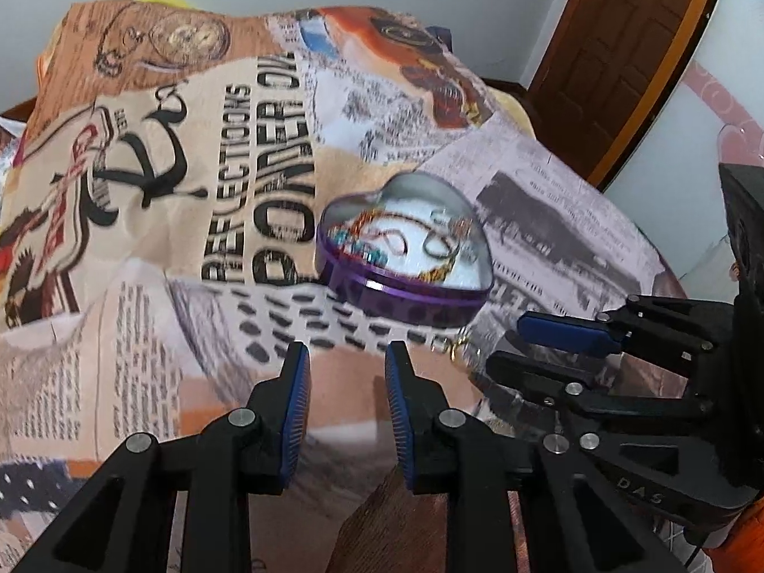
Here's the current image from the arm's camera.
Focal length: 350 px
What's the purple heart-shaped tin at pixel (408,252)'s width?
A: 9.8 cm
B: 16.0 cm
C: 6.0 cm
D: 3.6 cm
A: 9.8 cm
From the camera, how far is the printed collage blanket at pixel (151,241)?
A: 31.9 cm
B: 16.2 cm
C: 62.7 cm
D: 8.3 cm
B: 16.2 cm
